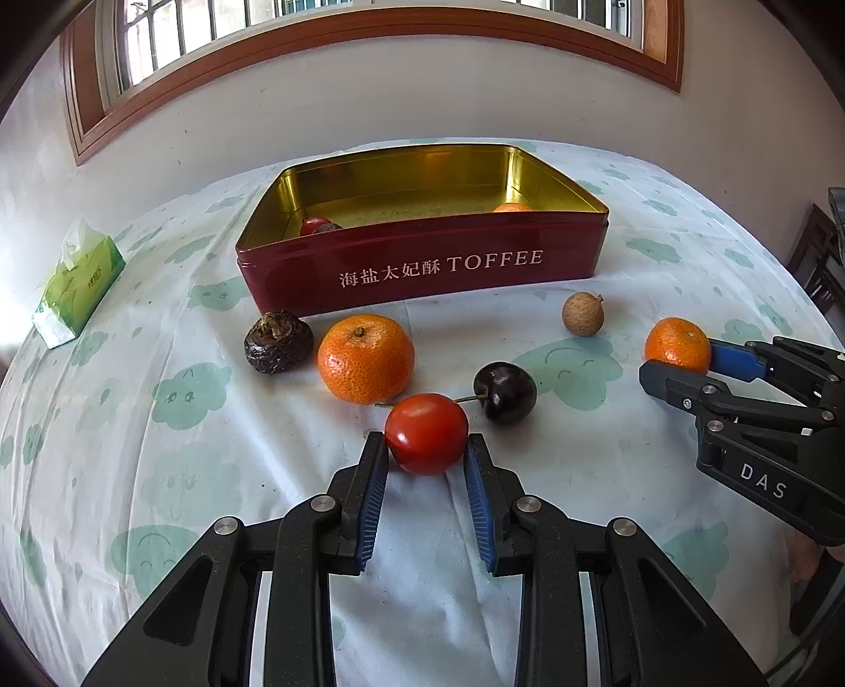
(1) Facing the same way as the lens, would the dark wrinkly fruit @ [280, 340] be off to your right or left?
A) left
B) right
Solution: A) left
(2) Which would a vertical shutter slit moving right-to-left across the frame expose last, the dark wrinkly fruit @ [280, 340] or the red tomato @ [426, 428]?
A) the red tomato
B) the dark wrinkly fruit
Solution: B) the dark wrinkly fruit
